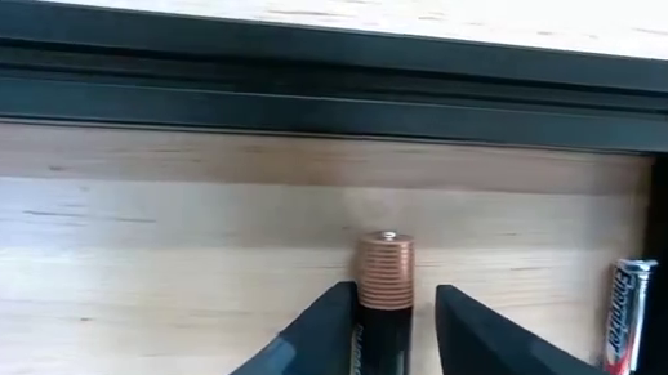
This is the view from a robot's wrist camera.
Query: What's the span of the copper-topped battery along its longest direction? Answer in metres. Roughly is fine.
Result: 0.02 m
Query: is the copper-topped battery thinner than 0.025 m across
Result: yes
